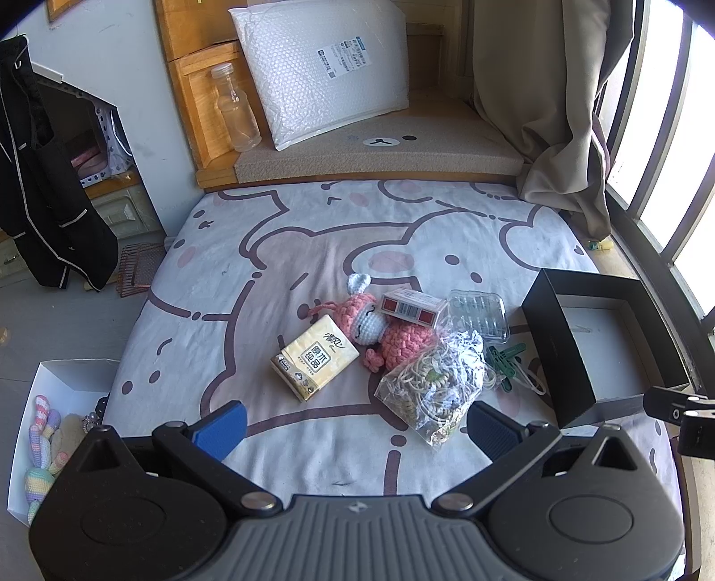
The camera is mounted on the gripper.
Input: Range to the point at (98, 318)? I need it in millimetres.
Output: 623 millimetres
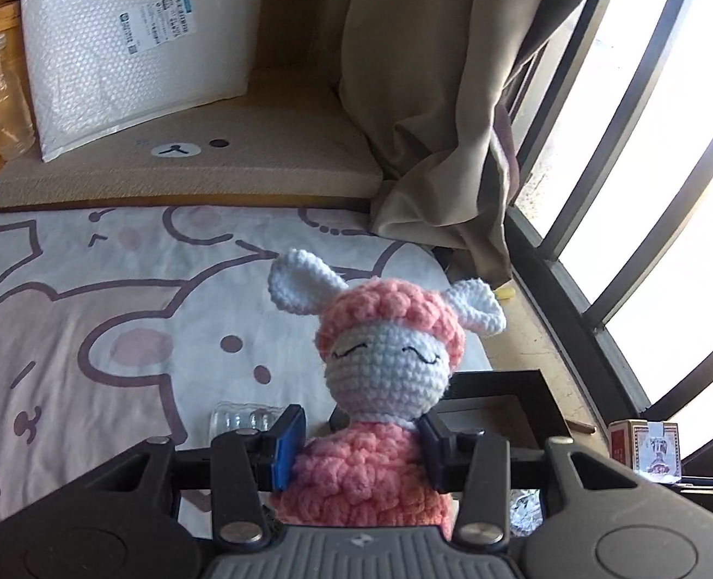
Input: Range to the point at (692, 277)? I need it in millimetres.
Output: 331 millimetres
